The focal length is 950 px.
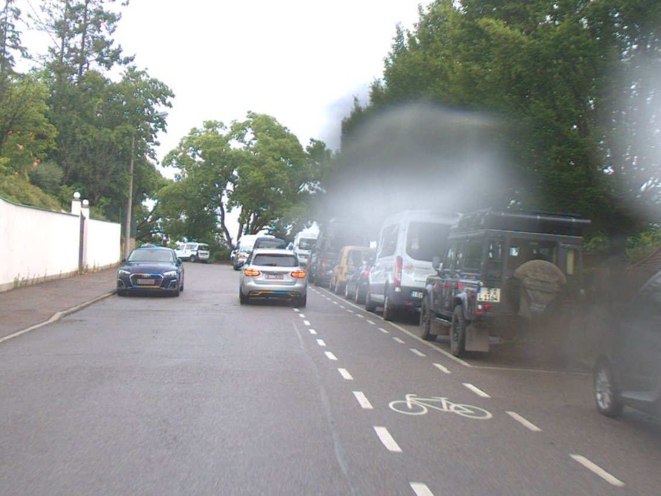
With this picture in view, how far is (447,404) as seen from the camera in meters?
9.70

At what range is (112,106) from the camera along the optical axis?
54.3 m

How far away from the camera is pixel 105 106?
56366mm

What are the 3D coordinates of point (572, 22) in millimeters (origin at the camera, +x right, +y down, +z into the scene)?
(3722, -3310, 14684)

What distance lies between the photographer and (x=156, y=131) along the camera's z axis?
182ft

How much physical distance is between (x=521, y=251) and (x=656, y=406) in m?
5.34

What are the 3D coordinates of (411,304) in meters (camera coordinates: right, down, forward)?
(1.77, 1.19, 20.92)

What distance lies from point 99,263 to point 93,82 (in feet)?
45.4

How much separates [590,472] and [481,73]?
9.95m

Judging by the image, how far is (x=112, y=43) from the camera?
60278 mm

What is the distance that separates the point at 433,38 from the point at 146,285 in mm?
10693

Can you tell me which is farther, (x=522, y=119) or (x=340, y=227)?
(x=340, y=227)

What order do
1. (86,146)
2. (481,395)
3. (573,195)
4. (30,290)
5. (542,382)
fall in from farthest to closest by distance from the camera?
(86,146), (30,290), (573,195), (542,382), (481,395)

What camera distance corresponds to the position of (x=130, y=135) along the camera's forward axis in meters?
54.1

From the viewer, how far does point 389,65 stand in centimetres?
2495

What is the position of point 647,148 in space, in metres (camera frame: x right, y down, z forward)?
(4.88, -1.45, 14.76)

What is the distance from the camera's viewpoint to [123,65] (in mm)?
57449

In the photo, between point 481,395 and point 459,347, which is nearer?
point 481,395

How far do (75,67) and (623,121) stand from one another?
44.9 metres

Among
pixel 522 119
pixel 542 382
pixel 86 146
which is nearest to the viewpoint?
pixel 542 382

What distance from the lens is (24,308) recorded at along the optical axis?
66.2 feet

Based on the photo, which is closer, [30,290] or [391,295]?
[391,295]

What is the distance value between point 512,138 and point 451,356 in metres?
4.21
